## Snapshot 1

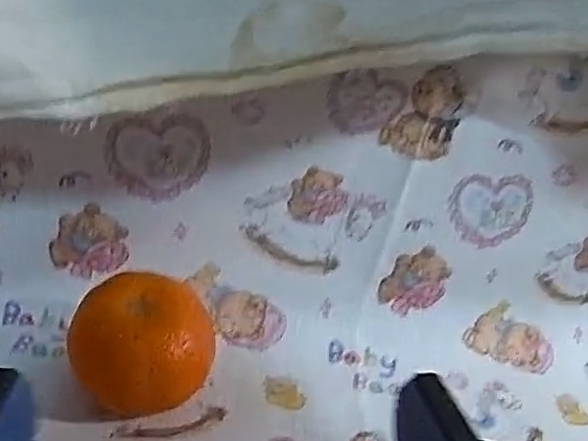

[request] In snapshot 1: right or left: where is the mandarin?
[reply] left
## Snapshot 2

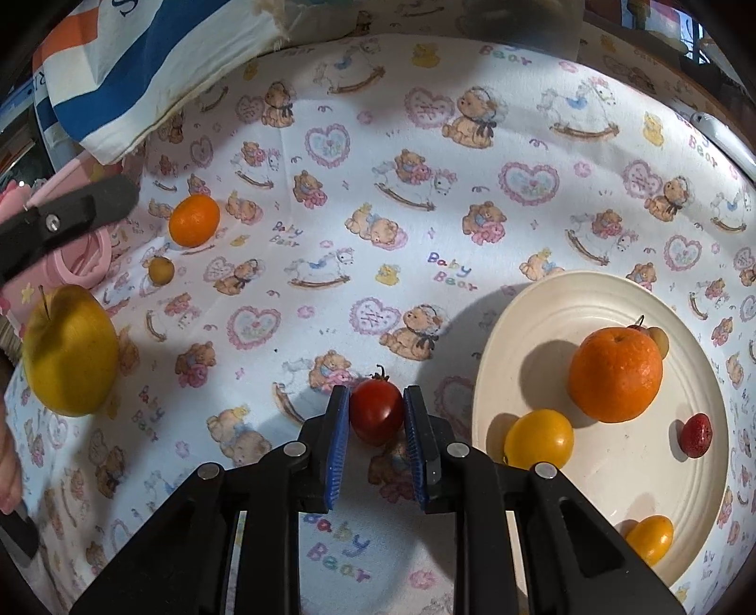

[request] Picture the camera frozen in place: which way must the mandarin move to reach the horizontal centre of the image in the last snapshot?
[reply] left
